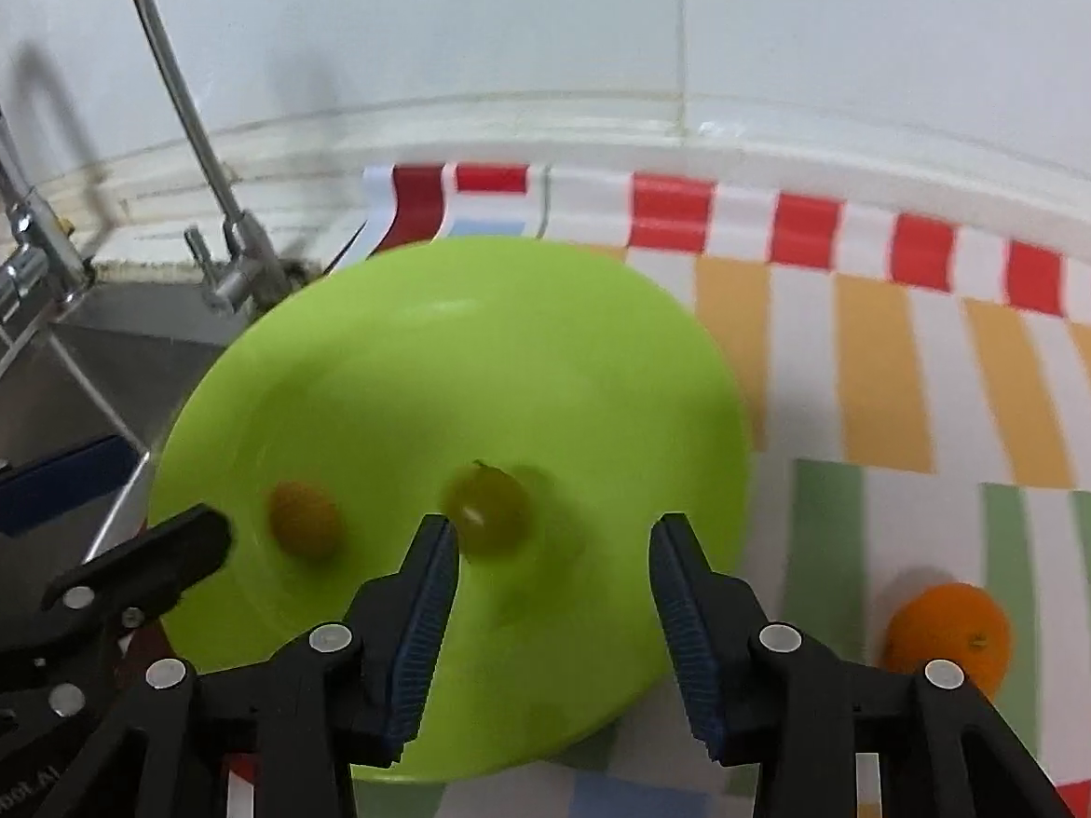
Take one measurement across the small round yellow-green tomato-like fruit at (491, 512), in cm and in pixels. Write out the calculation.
Real size ≈ 3.0 cm
Edge pixels: (469, 468), (512, 554)
Size in pixels = √((512 − 469)² + (554 − 468)²) = 96 px
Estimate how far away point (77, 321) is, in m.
0.34
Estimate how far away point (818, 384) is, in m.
0.21
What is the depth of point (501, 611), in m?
0.16
